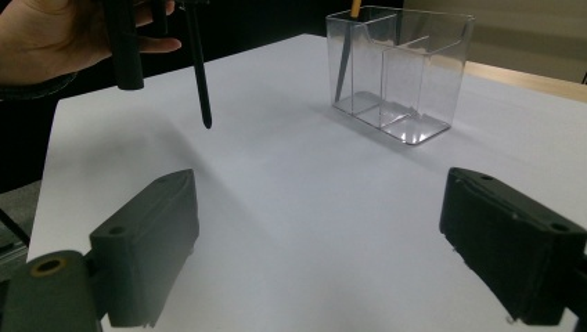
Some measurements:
[request] nearer the camera? the point at (506, 248) or the point at (345, 256)
[reply] point at (506, 248)
[request] Order the point at (141, 237) and the point at (555, 177) by distance to the camera: which is closest?
[reply] point at (141, 237)
[request] How far does the camera sit from the point at (202, 126) in centimetres? A rough figure will do. Number only.
[reply] 36
